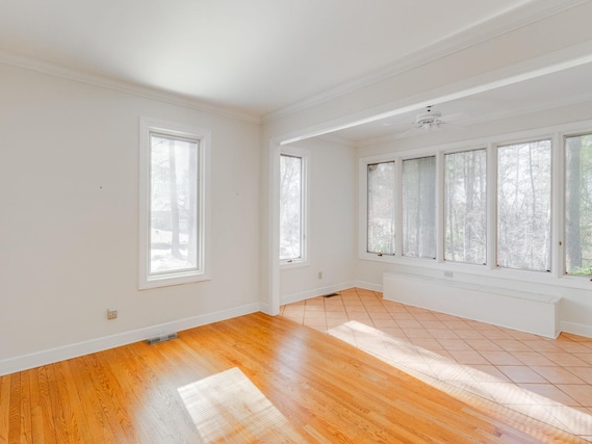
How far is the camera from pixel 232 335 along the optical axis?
140 inches

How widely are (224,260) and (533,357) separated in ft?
11.4

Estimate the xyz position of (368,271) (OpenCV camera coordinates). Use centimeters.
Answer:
(132, 91, 575)

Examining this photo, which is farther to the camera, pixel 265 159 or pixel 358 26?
pixel 265 159

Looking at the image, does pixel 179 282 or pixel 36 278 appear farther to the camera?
pixel 179 282

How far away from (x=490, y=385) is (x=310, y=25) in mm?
3103

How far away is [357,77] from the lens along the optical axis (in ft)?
10.1

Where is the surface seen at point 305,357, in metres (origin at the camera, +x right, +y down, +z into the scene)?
(0.09, 1.30, 3.03)

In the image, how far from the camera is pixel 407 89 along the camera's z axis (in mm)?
2776

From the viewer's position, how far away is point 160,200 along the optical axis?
11.8ft

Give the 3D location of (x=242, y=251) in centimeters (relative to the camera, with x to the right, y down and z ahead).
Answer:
(-73, 40, 429)

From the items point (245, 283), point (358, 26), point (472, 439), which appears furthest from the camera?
point (245, 283)

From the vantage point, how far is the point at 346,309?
15.0 feet

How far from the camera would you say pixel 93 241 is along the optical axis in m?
3.07

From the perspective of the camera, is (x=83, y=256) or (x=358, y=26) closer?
(x=358, y=26)

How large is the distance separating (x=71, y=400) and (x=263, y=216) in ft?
9.16

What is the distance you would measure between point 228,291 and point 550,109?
14.9 ft

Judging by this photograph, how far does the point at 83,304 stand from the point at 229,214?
1836mm

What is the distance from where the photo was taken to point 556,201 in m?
3.77

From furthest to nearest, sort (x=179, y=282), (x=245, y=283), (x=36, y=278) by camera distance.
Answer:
(x=245, y=283) → (x=179, y=282) → (x=36, y=278)

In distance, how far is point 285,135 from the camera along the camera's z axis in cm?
405

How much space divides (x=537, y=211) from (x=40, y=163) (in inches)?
214

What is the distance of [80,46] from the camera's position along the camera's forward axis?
2.51 metres
